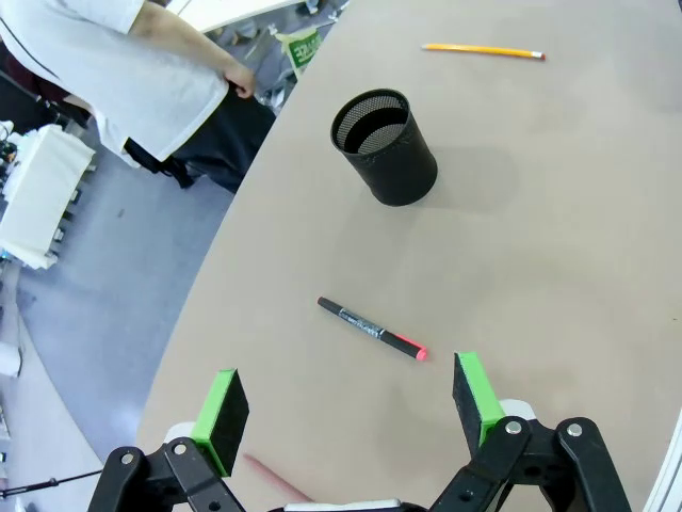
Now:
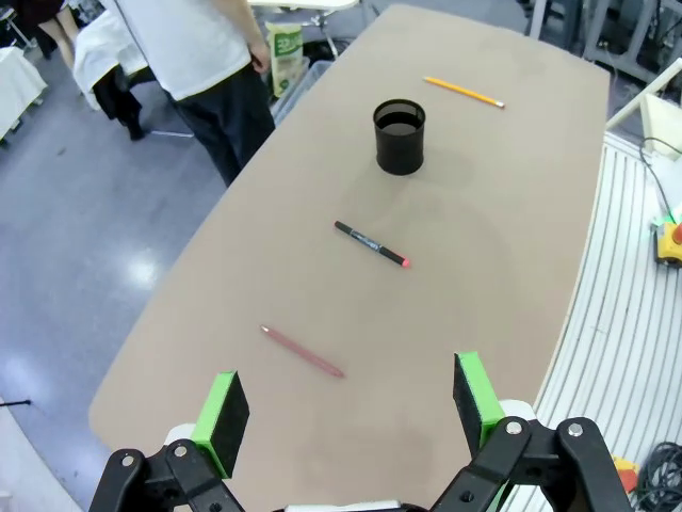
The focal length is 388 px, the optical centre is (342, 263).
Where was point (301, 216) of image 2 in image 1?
[279, 293]
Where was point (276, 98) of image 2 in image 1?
hidden
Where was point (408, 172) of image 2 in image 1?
[416, 197]
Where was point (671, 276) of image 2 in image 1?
out of view
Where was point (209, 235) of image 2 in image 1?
[185, 330]
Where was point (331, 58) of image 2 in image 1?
hidden
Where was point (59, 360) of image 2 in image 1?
hidden
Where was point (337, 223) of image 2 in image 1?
[321, 300]
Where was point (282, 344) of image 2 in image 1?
[270, 476]
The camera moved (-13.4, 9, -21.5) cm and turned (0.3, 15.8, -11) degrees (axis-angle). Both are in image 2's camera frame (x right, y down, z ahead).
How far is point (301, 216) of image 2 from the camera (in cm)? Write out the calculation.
Same point in image 1: (279, 293)
Lens distortion: small
Without the rotation = (279, 293) rotated by (-0.3, -15.8, 11) degrees = (156, 273)
Shift in x = 156 - 301 = -145 px
Pixels from centre = 156 - 342 = -186 px
Depth = (focal length · move right - pixels from centre · move ahead) / shift = (388 · (-13.4) - (-186) · (-21.5)) / (-145) = (-5199.2 - 3999) / (-145) = -9198.2 / (-145) = 63.4 cm
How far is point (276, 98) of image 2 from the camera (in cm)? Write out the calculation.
Same point in image 1: hidden, so can't triangulate
Depth by eye ≈ 195.2 cm
